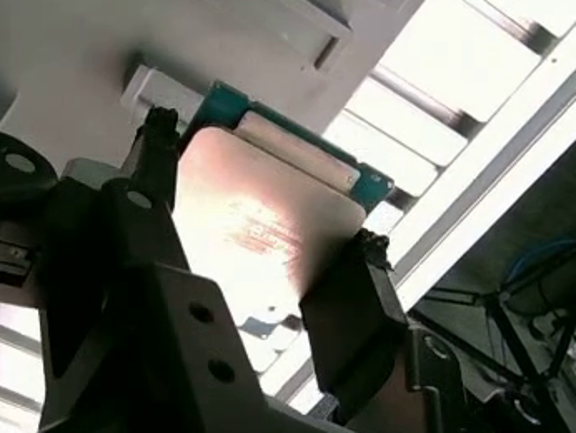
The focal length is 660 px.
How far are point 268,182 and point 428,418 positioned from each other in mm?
61

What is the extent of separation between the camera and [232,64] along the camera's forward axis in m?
0.245

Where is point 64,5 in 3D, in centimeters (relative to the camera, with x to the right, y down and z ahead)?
(-7.8, -7.4, 22.8)

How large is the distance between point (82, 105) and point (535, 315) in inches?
49.23

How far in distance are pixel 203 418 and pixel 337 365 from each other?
2.76 inches

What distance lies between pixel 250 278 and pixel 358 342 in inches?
1.22

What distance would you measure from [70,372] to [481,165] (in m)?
0.227

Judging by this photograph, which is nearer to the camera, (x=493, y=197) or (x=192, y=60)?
(x=192, y=60)

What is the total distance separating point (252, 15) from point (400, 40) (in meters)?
0.061

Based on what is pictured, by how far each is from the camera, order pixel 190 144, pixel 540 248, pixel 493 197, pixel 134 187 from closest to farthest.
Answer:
1. pixel 134 187
2. pixel 190 144
3. pixel 493 197
4. pixel 540 248

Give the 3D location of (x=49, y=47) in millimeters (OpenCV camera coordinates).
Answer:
(-87, -62, 235)

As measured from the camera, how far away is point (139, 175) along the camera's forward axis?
0.119 metres

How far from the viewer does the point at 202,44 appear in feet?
0.786

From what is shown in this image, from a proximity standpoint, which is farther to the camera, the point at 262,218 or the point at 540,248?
the point at 540,248

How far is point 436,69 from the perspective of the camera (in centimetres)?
26.3

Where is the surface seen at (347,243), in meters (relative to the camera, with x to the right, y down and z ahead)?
(0.013, 0.006, 0.149)

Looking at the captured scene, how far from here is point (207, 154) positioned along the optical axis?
0.133 metres

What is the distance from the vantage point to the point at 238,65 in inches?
9.65

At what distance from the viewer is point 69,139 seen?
25.3cm

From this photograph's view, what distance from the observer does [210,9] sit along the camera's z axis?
0.233 meters

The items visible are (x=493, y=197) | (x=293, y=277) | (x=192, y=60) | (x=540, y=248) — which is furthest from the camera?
(x=540, y=248)

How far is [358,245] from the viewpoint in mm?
147
